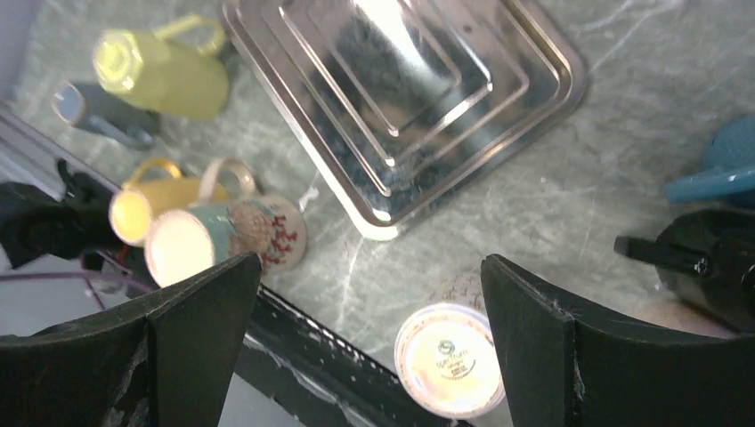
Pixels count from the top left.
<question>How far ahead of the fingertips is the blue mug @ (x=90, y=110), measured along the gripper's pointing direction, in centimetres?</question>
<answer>To be level with the blue mug @ (x=90, y=110), the gripper must still advance 27.3 cm.</answer>
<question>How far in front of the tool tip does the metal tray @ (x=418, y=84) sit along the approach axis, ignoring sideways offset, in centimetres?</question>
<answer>The remaining forward travel before the fingers are even with the metal tray @ (x=418, y=84) is 26.6 cm.</answer>
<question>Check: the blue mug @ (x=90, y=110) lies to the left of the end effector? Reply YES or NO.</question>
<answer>YES</answer>
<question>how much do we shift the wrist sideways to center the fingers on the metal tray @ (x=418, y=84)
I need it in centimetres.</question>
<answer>Taken left-right from the claw, the metal tray @ (x=418, y=84) is located 3.8 cm to the right.</answer>
